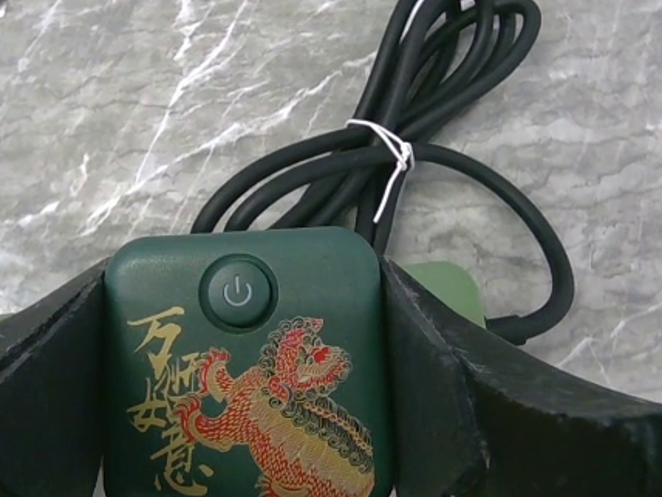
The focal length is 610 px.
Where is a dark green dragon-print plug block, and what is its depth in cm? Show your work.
Pixel: (245, 394)
Edge pixels: (107, 381), (385, 373)
Apparent size = √((385 - 107)² + (381 - 373)²) = 278 px
Real size ≈ 5.3 cm
Distance = focal length · real size / apparent size = 610 · 5.3 / 278 = 11.6 cm
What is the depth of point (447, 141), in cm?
25.4
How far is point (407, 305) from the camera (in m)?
0.11
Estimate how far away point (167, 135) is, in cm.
26.4
